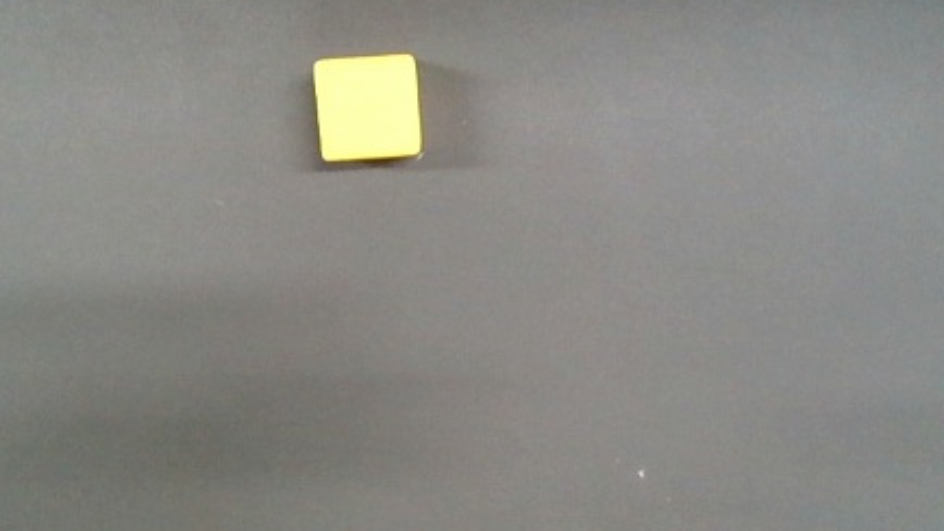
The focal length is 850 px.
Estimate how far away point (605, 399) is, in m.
0.505
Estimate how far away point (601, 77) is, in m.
0.465
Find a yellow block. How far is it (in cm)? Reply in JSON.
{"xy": [366, 96], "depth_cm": 41.7}
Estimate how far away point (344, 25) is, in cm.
46.0
